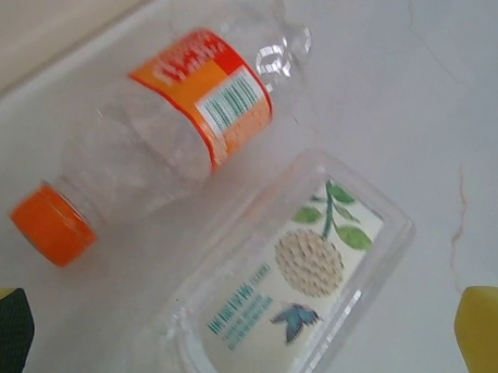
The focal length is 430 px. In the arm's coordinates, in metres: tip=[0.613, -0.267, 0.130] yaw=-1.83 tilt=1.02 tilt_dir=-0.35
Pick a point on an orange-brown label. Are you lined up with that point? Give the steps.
Orange-brown label: pixel (199, 74)
Spot straight below the gripper: (224, 340)
Error right in the image ≈ -0.012 m
Error up in the image ≈ 0.102 m
Image right, in the arm's axes = (cos(yaw), sin(yaw)) = (cos(-1.83), sin(-1.83)) = (-0.256, -0.967)
Image up, in the arm's axes = (-sin(yaw), cos(yaw)) = (0.967, -0.256)
Move = error right × image right + error up × image up = -0.012 × (-0.256, -0.967) + 0.102 × (0.967, -0.256) = (0.102, -0.015) m
Target = tip + move = (0.613, -0.267) + (0.102, -0.015) = (0.715, -0.282) m
Distance to move = √(0.102² + (-0.015)²) = 0.103 m
Lined up (within 0.02 m)? 0.103 ≥ 0.02, so no
